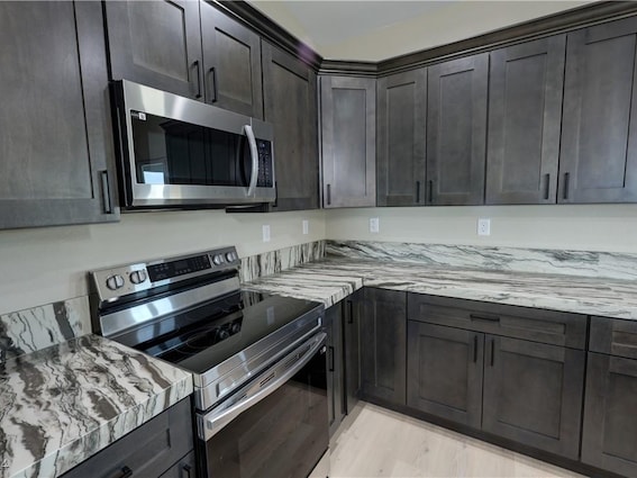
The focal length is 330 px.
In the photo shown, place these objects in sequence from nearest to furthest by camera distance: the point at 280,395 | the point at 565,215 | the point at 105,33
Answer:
the point at 105,33 < the point at 280,395 < the point at 565,215

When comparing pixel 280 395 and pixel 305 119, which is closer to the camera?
pixel 280 395

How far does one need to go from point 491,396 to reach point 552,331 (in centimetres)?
49

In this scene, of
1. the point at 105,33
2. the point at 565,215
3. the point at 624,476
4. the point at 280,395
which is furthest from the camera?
the point at 565,215

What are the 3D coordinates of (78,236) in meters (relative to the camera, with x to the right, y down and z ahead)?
(-0.92, -0.01, 1.23)

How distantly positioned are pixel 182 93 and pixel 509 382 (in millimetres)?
2080

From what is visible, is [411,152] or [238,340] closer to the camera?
[238,340]

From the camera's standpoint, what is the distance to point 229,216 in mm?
1937

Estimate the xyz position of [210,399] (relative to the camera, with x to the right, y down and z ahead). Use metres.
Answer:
(-0.32, 0.48, 0.98)

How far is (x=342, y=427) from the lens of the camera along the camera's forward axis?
6.79ft

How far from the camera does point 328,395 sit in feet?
5.81

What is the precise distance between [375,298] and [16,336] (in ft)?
5.55

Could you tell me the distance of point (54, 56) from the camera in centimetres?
88

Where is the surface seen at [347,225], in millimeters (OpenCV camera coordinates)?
(241, -113, 2812)

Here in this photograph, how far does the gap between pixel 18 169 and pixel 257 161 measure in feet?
2.90

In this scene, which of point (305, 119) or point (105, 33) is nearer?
point (105, 33)

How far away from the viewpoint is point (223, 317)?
4.82ft

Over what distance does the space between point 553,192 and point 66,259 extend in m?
2.34

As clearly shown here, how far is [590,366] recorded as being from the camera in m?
1.60

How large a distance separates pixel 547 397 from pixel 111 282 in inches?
82.6

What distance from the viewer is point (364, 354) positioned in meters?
2.16

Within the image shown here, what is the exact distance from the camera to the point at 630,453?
5.15 ft

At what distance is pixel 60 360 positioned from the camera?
1.04 m
